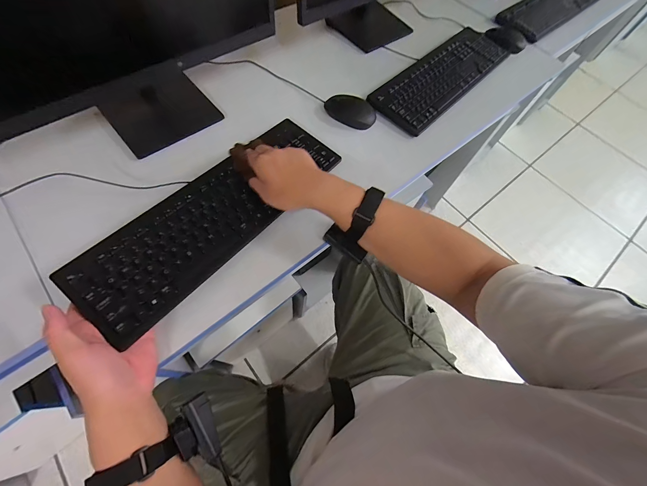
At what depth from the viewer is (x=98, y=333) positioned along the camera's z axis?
1.054 ft

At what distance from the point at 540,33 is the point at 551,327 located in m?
0.96

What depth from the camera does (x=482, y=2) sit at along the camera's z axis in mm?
926

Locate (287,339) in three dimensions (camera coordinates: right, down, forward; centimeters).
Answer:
(-14.0, 37.7, 109.2)

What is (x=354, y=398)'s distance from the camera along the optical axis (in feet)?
1.41

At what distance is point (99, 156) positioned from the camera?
19.28 inches

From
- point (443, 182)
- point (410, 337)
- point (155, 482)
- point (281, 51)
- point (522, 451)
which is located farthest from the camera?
point (443, 182)

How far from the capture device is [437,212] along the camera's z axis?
1529 mm

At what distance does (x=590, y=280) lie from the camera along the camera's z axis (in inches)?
61.15

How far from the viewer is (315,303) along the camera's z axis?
116.3 centimetres

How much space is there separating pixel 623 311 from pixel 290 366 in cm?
99.6

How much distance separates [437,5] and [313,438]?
118.9 cm

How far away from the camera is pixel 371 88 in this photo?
664 mm

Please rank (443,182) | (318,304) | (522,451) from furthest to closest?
(443,182)
(318,304)
(522,451)

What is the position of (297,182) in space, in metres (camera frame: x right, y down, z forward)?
(-0.035, -0.081, 0.375)

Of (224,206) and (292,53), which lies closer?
(224,206)

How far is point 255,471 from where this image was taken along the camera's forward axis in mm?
432

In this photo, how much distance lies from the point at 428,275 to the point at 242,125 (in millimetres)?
444

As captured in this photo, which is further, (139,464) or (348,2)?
(348,2)

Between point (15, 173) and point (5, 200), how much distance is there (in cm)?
5.5

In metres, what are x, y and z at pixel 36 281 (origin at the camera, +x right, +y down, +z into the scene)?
(-0.398, 0.053, 0.388)

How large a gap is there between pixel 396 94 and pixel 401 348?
521 mm

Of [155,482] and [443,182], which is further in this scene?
[443,182]
